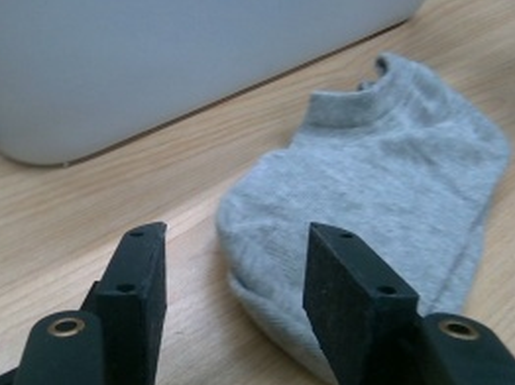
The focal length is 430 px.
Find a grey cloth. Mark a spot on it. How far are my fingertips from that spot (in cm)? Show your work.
Where the fingertips would meet: pixel (233, 262), depth ≈ 11.4 cm
Grey cloth: pixel (386, 171), depth ≈ 16.7 cm
Forward = object depth − fingertip depth = 16.7 − 11.4 = 5.3 cm
Right of the fingertips ≈ 6.5 cm
Down from the fingertips ≈ -3.2 cm
Total distance = √(forward² + right² + down²) = √(5.3² + 6.5² + (-3.2)²) = 9.0 cm
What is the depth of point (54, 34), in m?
0.132
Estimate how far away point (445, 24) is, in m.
0.289
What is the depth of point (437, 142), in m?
0.171
